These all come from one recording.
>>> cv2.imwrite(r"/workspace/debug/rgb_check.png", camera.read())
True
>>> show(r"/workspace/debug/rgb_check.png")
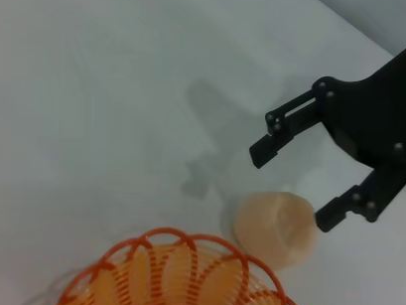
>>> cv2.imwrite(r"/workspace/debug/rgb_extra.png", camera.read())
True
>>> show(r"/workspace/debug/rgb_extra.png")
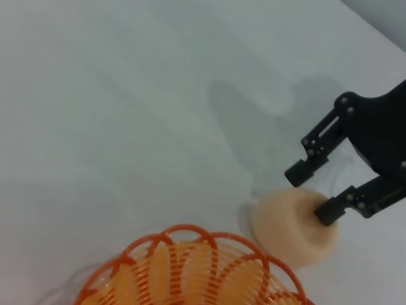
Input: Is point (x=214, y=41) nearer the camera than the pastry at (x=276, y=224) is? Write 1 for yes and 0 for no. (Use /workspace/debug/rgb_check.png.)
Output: 0
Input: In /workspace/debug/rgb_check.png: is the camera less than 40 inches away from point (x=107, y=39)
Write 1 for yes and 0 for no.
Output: 1
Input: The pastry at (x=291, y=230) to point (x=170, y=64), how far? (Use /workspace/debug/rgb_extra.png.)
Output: 7.9 inches
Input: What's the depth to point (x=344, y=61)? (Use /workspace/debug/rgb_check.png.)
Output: 30.6 inches
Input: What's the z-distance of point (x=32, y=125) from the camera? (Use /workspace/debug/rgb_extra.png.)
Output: 16.2 inches
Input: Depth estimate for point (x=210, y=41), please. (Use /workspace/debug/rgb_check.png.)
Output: 25.3 inches
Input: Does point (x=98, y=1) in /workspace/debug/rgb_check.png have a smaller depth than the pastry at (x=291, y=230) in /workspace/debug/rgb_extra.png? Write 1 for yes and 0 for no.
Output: 0
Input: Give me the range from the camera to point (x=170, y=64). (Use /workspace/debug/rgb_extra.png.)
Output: 21.7 inches
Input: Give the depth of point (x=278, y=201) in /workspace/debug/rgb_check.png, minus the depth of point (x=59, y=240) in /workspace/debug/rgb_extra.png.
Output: 3.7 inches
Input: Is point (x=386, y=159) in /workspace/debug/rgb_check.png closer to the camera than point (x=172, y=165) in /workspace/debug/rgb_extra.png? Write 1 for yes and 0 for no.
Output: 1
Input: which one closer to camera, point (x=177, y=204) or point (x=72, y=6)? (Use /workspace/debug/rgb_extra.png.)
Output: Point (x=177, y=204)
